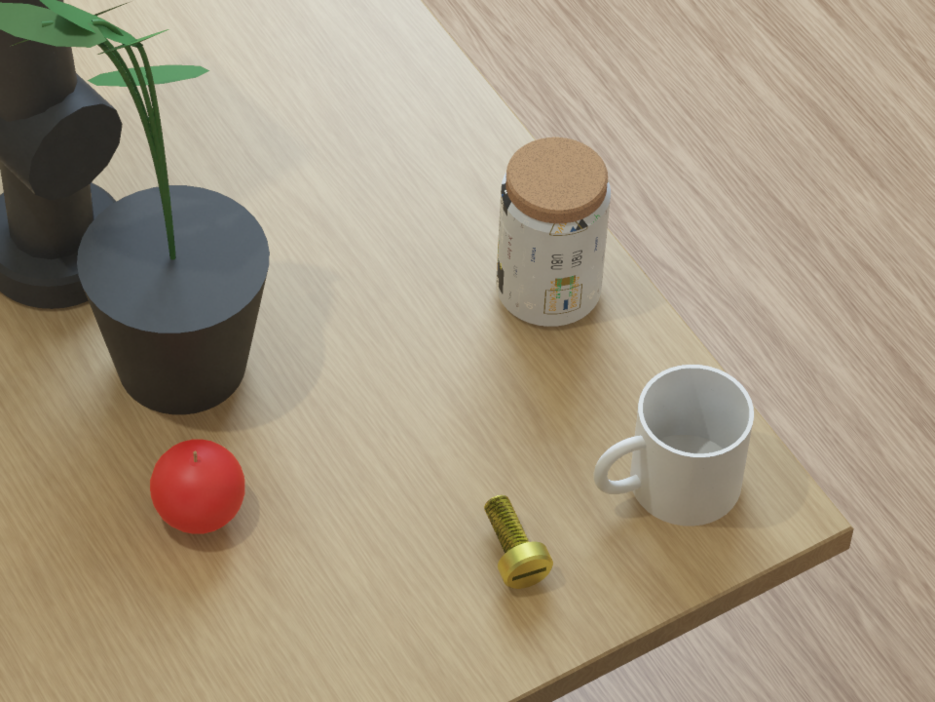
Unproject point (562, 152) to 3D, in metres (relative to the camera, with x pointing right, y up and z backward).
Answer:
(0.070, 0.147, -2.200)

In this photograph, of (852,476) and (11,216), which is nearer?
(11,216)

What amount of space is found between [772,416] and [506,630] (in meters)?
1.130

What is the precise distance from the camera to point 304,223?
7.640 feet

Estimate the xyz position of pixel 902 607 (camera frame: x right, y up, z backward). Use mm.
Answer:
(444, -262, -3041)

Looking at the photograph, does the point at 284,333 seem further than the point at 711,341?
No

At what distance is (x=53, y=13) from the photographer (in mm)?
1928

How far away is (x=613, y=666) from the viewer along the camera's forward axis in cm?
211.3

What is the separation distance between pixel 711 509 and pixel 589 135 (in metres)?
1.328

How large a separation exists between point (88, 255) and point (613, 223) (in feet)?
4.210

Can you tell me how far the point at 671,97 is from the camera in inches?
136.51

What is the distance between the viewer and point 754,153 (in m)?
3.417

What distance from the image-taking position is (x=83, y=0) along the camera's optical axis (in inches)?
97.27

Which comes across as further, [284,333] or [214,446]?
[284,333]

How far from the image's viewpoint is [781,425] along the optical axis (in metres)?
3.179

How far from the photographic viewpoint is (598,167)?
2192 millimetres

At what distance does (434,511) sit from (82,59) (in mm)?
529
